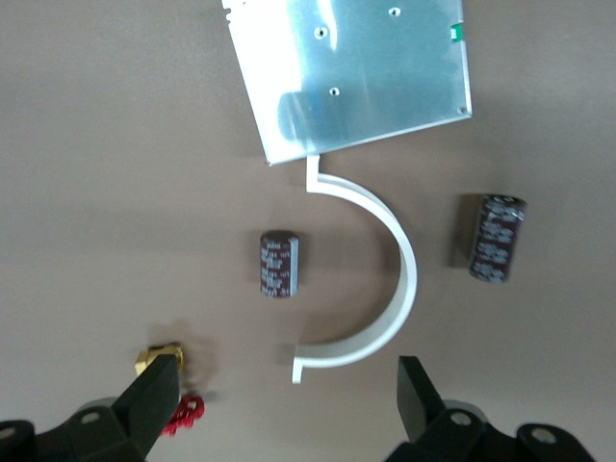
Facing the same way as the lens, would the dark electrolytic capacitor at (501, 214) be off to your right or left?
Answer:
Right.
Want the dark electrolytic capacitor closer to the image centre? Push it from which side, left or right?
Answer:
Right.
